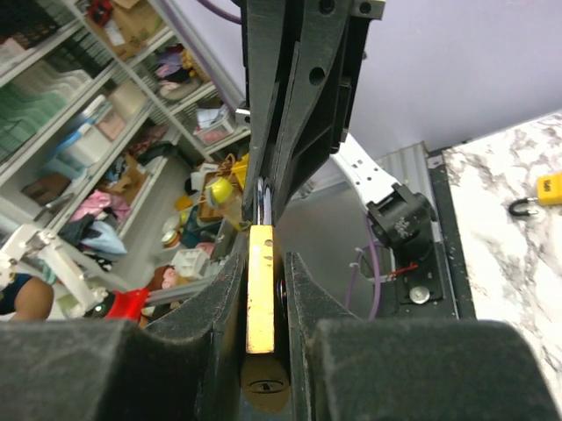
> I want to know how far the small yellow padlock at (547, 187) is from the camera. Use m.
I'd say 0.515 meters.
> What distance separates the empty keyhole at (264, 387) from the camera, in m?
Looks like 0.114 meters.
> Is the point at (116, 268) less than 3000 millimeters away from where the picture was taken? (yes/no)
yes
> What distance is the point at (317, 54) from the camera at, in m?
Estimated at 0.172 meters.
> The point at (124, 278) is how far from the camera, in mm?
It's roughly 2178 millimeters from the lens.
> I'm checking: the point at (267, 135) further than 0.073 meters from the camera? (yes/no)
yes
